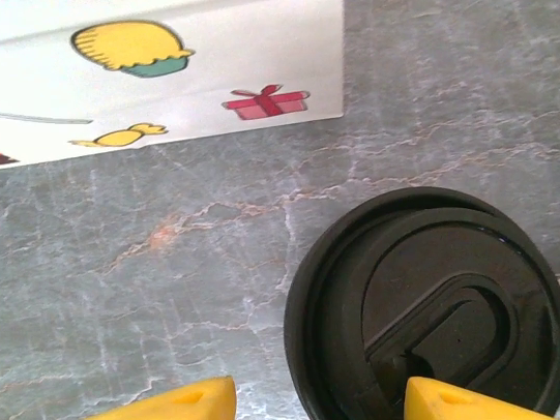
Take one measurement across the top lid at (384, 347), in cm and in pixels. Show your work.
Real size ≈ 8.3 cm
Edge pixels: (297, 393), (546, 262)
Size in pixels = √((546 − 297)² + (393 − 262)²) = 281 px
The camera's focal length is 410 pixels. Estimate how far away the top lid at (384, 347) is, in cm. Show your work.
Distance from the camera = focal length × real size / size in pixels = 410 × 8.3 / 281 = 12.1 cm
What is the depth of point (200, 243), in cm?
19.5
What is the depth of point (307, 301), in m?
0.118
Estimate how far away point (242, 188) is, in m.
0.192
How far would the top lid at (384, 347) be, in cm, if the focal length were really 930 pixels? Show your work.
Distance from the camera = focal length × real size / size in pixels = 930 × 8.3 / 281 = 27.5 cm
